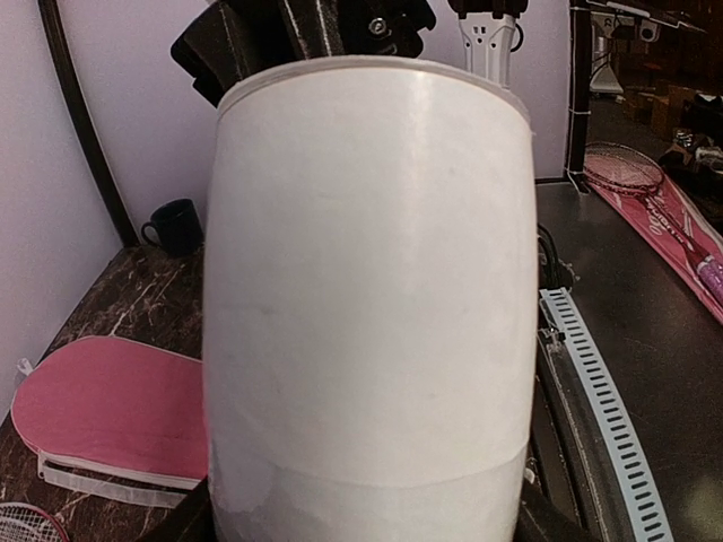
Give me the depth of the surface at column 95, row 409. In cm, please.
40.3 cm
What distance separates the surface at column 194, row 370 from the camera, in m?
0.456 m
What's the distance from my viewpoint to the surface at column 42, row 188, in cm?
57.6 cm
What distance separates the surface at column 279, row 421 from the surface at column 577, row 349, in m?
0.438 m
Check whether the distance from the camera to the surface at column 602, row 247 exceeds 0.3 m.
yes
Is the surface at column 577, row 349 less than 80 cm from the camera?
yes
